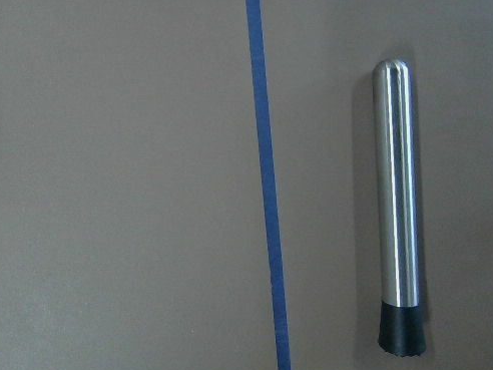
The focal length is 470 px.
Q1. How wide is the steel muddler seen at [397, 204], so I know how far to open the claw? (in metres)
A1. 0.027 m.

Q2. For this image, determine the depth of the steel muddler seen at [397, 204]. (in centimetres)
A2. 32.6 cm.

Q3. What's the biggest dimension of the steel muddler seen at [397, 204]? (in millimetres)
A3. 208 mm.

